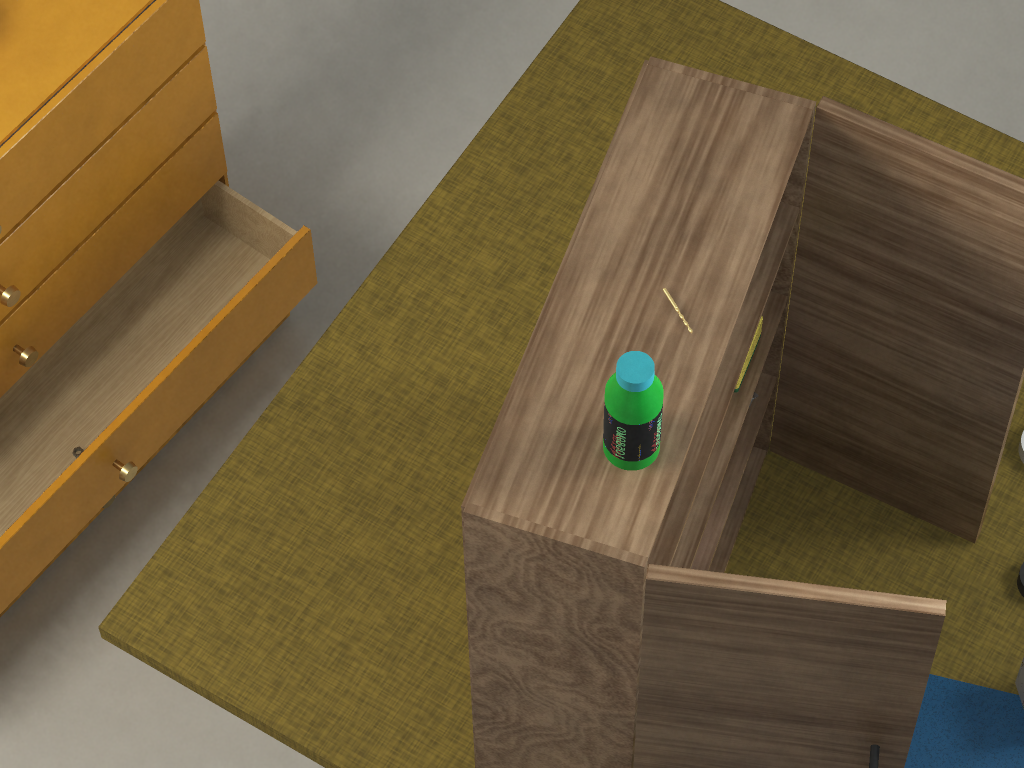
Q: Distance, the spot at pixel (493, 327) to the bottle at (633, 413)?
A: 0.88m
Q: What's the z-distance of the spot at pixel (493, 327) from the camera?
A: 3.08m
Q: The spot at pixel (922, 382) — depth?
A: 2.74m
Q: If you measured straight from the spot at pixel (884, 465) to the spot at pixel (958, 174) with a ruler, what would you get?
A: 0.52m
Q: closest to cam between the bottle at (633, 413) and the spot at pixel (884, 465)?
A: The bottle at (633, 413)
